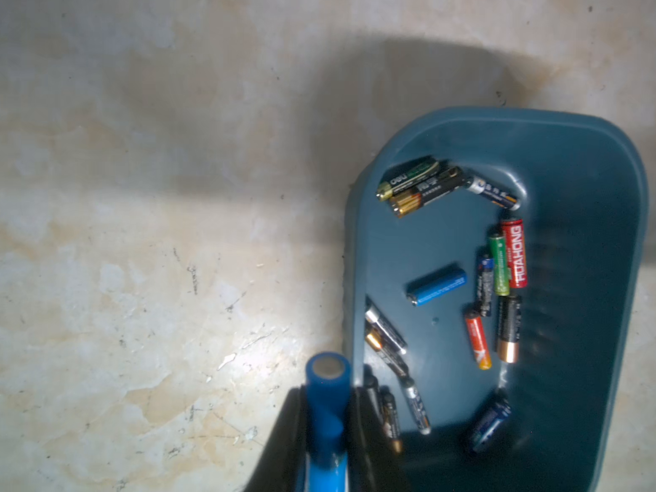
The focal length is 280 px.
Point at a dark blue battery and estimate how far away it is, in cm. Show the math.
Location: (494, 415)
Edges: (468, 451), (506, 400)
Apparent span = √((506 - 468)² + (451 - 400)²) = 64 px
Real span ≈ 4.8 cm
Distance = focal length × real span / apparent span = 280 × 4.8 / 64 = 21.0 cm
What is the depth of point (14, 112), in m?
0.14
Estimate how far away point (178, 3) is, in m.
0.15
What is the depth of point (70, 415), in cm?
17.0
